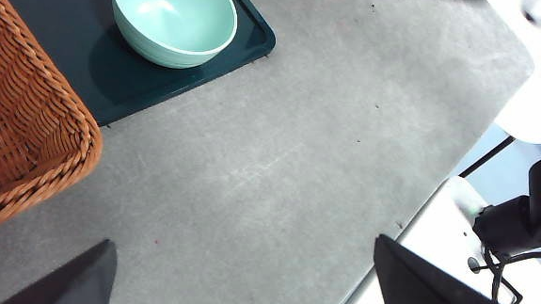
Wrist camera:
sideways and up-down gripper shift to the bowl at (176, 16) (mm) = left by 77 and up by 41
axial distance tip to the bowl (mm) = 376
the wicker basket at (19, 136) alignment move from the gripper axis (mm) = left by 176 and down by 38
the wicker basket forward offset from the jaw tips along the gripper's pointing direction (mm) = 207
